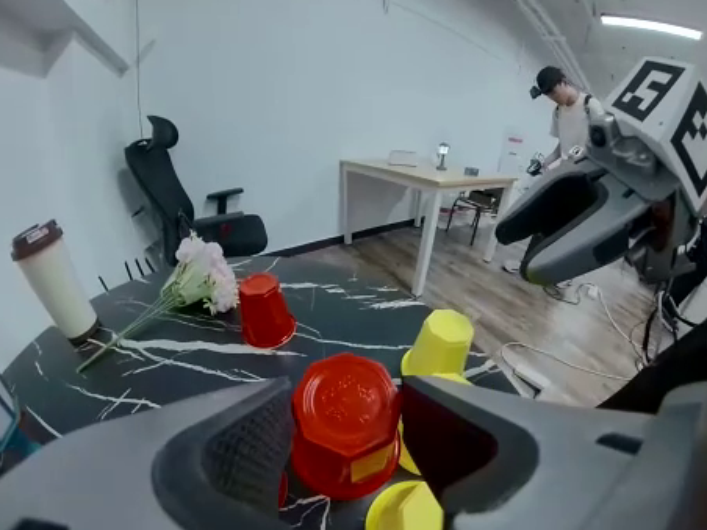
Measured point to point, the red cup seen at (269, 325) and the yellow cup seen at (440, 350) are 19.6 centimeters apart.
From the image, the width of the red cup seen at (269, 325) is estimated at 5.5 centimeters.
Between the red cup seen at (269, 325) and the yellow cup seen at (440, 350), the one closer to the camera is the yellow cup.
